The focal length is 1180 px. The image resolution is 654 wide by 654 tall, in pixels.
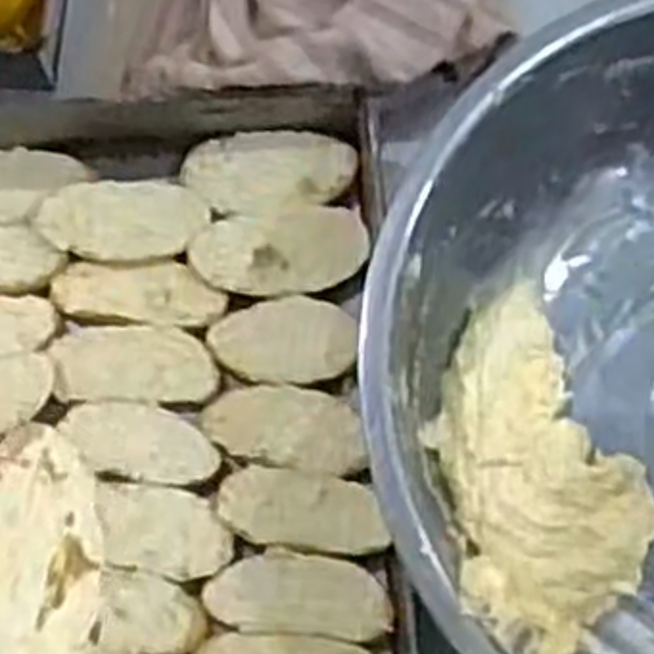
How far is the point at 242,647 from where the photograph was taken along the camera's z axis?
59.1cm

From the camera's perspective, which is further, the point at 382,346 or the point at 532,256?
the point at 532,256

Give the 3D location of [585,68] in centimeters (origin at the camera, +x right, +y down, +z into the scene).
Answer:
(12.7, -12.7, 57.4)

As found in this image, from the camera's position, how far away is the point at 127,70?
69.2 centimetres

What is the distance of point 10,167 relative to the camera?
66.7 cm

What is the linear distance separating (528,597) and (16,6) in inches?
16.64

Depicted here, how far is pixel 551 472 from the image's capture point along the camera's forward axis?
59.1 cm

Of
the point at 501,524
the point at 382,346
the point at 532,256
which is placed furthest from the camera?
the point at 532,256

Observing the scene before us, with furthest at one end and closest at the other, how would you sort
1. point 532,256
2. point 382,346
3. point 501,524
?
1. point 532,256
2. point 501,524
3. point 382,346

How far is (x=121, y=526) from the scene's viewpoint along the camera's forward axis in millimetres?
602

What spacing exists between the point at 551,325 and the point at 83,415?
25.4 centimetres

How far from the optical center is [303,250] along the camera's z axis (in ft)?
2.138

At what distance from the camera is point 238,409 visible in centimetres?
62.7

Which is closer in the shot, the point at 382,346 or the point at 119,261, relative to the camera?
the point at 382,346

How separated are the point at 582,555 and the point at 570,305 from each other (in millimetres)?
136

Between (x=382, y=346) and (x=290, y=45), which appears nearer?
(x=382, y=346)

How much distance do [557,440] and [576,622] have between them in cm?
8.9

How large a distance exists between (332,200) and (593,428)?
0.611 feet

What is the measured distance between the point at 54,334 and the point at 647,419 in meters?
0.320

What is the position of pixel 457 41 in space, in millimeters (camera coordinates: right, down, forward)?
(74, -162, 663)

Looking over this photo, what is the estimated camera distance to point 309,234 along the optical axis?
0.654 metres

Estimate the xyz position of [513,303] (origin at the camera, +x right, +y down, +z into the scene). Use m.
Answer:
(0.097, -0.012, 0.623)

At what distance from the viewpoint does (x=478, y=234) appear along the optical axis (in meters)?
0.625
